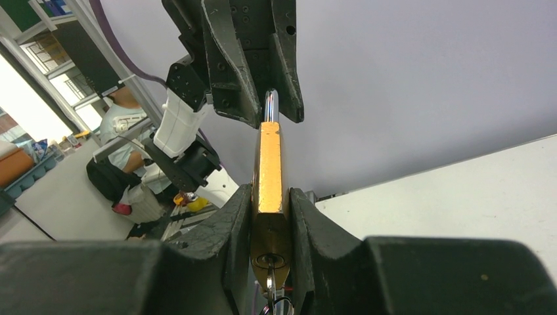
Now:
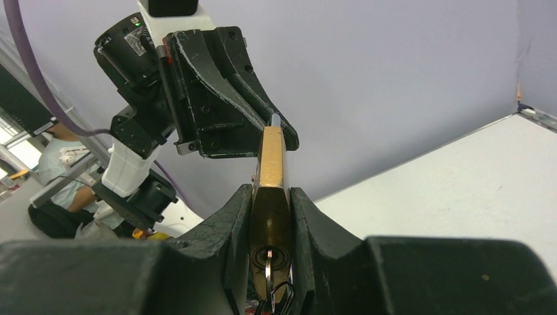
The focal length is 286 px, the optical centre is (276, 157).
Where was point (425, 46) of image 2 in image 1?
[494, 41]
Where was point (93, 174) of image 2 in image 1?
[145, 140]
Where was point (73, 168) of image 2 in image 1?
[131, 130]
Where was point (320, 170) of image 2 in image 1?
[361, 161]
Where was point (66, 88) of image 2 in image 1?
[134, 55]
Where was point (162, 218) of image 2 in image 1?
[206, 183]
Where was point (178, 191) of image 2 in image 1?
[221, 159]
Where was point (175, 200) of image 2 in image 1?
[218, 168]
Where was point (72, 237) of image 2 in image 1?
[119, 198]
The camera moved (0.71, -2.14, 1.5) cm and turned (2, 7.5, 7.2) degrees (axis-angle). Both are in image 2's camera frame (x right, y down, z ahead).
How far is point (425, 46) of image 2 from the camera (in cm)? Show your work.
Same point in image 1: (494, 41)
Lens distortion: small
Without the rotation = (494, 41) rotated by (-2, -7.5, -7.2) degrees = (424, 40)
Shift in y = 40 - 46 = -6 px, too small to triangulate
Estimated depth ≈ 68.0 cm
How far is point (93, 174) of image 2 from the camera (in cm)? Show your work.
Same point in image 1: (145, 140)
Lens distortion: small
Without the rotation = (145, 140) rotated by (-2, -7.5, -7.2) degrees = (96, 169)
Shift in y = 169 - 174 = -5 px, too small to triangulate
Estimated depth ≈ 87.1 cm
